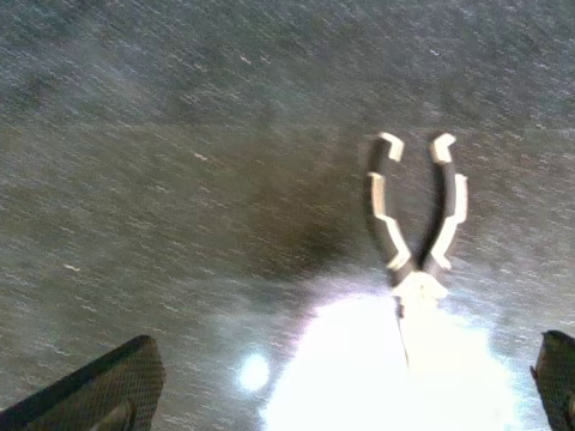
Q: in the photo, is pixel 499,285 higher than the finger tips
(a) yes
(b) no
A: (a)
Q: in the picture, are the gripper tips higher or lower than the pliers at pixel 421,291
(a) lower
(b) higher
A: (a)
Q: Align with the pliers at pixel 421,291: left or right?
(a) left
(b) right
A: (b)
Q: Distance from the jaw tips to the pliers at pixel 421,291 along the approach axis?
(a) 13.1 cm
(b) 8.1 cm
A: (a)
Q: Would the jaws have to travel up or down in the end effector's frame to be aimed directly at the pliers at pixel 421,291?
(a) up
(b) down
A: (b)
